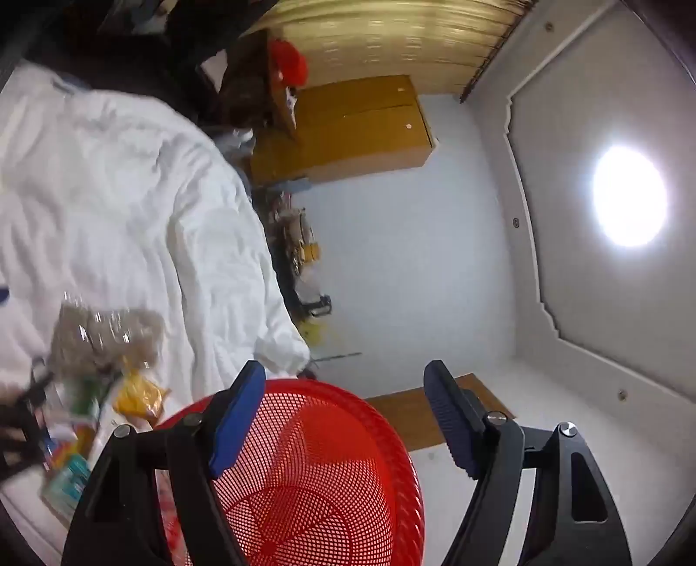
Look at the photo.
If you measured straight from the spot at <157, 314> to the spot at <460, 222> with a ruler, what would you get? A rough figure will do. Around 9 ft.
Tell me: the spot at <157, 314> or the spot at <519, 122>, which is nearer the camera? The spot at <157, 314>.
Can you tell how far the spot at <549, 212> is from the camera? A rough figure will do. Around 6 ft.
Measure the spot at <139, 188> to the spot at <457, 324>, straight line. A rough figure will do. Around 9 ft.
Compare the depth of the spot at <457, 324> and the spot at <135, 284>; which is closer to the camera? The spot at <135, 284>.
